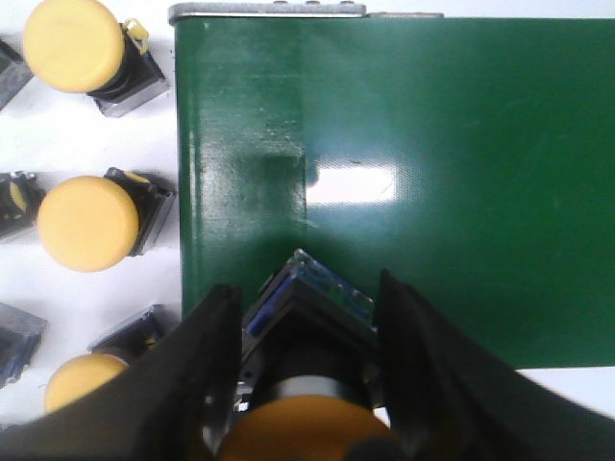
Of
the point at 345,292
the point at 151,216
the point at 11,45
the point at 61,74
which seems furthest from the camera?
the point at 11,45

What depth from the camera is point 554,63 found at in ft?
0.656

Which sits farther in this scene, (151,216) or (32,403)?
(32,403)

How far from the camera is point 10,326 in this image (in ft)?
0.802

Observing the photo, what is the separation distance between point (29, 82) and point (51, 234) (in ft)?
0.380

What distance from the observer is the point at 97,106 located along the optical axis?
258 millimetres

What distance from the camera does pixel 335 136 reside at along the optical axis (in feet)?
0.649

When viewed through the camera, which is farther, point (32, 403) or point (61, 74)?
point (32, 403)

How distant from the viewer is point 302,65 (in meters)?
0.195

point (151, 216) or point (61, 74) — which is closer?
point (61, 74)

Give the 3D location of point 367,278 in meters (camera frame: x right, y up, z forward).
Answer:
(0.025, -0.029, 0.201)

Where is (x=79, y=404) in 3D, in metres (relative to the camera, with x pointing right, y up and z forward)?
(-0.033, -0.028, 0.069)

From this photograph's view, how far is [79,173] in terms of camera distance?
0.852 ft

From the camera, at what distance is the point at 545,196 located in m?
0.203

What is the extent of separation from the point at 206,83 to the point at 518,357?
0.177m

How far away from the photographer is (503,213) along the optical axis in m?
0.203

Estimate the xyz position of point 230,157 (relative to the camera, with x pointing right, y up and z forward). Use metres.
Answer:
(-0.033, 0.021, 0.196)

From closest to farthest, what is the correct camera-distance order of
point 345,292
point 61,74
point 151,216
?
1. point 345,292
2. point 61,74
3. point 151,216

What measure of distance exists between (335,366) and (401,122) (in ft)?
0.381

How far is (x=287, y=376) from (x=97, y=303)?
0.193 m

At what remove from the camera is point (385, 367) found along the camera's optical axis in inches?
4.80

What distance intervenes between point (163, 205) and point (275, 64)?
3.74 inches

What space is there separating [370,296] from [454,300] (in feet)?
0.120
